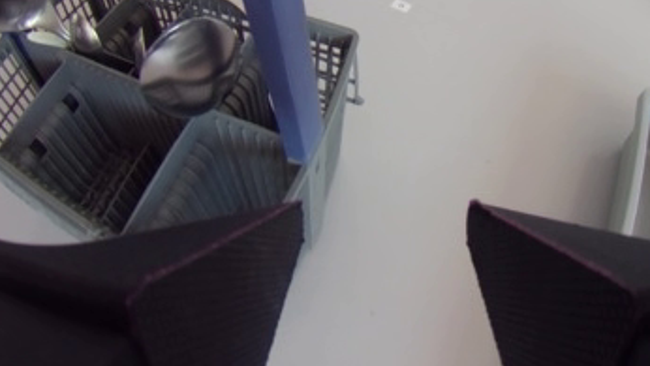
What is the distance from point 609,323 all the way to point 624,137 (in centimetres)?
36.3

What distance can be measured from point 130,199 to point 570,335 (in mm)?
259

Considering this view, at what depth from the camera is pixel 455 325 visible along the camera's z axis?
0.847 feet

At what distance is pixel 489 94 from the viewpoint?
1.133 feet

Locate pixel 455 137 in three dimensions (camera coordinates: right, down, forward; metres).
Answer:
(0.103, -0.034, 0.325)

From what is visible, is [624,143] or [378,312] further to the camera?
[624,143]

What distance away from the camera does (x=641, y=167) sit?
24.5 cm

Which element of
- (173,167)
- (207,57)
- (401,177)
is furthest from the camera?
(401,177)

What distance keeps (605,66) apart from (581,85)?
55mm

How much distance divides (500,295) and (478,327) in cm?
18.3

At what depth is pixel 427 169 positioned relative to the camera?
31.1 centimetres

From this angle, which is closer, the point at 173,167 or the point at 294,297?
the point at 173,167

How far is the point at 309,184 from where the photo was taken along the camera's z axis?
8.15 inches

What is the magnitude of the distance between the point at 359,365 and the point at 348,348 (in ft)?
0.042

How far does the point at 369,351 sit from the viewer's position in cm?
25.2

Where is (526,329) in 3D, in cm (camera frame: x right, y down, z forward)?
(4.2, 3.4, 8.2)

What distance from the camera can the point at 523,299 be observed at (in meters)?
0.083

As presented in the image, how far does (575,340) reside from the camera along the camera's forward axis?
0.204 feet

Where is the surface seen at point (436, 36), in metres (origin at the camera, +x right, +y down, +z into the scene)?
(0.105, -0.138, 0.376)

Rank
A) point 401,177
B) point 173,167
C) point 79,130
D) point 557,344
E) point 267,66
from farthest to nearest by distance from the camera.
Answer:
point 401,177
point 79,130
point 173,167
point 267,66
point 557,344

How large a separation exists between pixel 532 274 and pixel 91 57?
0.833 feet

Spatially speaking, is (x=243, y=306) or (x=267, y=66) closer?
(x=243, y=306)

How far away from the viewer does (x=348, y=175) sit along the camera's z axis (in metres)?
0.309
